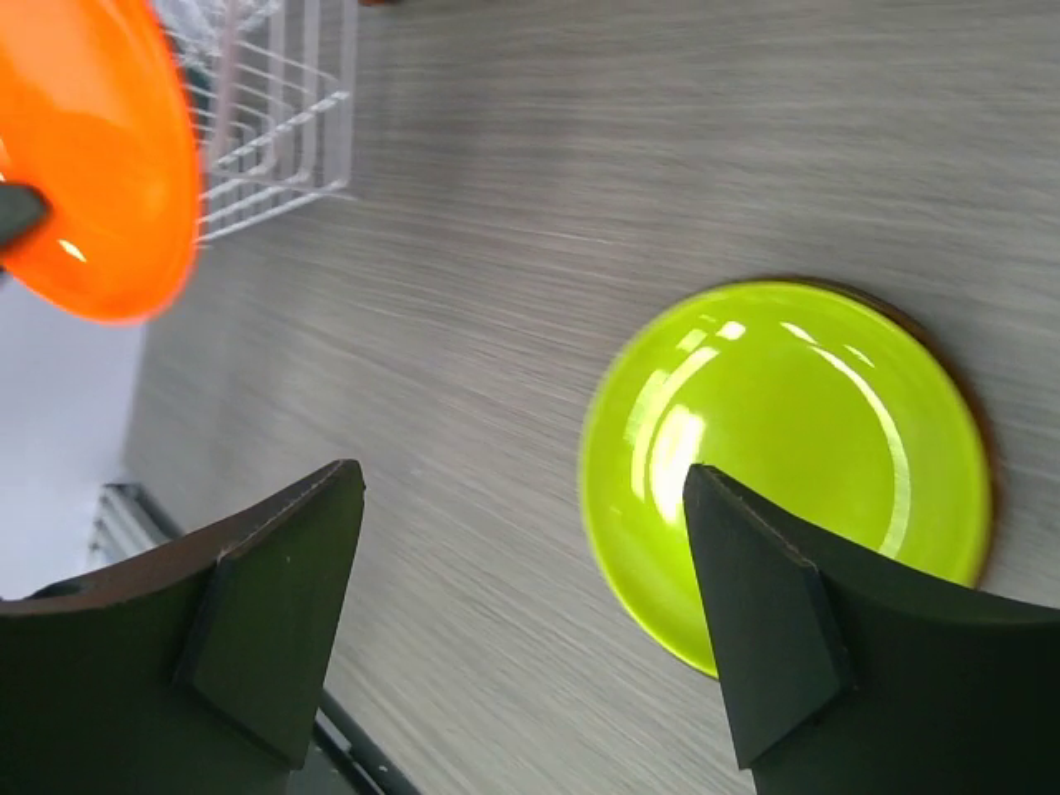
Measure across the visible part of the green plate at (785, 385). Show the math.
Physical size ≈ 14.9 cm
Edge pixels: (587, 526), (961, 395)
Size in the image = √((961 − 587)² + (526 − 395)²) = 396 px
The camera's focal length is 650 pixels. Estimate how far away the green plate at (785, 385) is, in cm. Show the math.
Depth = focal length × physical size ÷ size in the image = 650 × 14.9 ÷ 396 = 24.5 cm
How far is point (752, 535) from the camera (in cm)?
10.3
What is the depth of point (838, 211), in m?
0.25
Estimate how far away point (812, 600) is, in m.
0.08
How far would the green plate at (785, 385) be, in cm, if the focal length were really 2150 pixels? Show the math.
Depth = focal length × physical size ÷ size in the image = 2150 × 14.9 ÷ 396 = 80.9 cm
